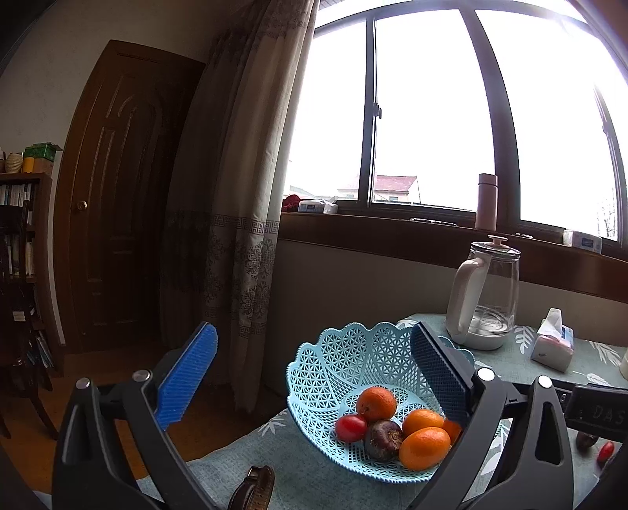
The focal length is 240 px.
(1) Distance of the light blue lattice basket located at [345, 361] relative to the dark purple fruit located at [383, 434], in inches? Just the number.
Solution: 4.7
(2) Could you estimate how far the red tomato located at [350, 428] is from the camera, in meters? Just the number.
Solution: 0.167
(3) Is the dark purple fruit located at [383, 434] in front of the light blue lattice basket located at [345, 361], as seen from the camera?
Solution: Yes.
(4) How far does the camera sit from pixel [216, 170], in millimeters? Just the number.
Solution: 1129
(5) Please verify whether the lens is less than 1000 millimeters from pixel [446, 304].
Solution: Yes.
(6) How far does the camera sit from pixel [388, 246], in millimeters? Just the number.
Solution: 705
